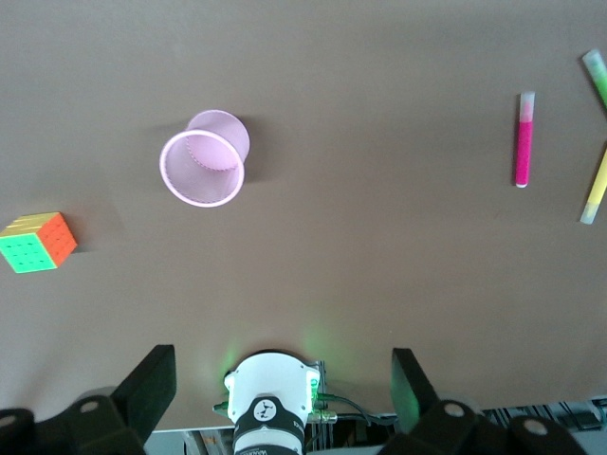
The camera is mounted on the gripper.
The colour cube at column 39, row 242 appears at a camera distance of 19 in.
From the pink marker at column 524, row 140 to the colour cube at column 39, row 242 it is 26 in.
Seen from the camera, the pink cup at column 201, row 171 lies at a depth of 19 in.
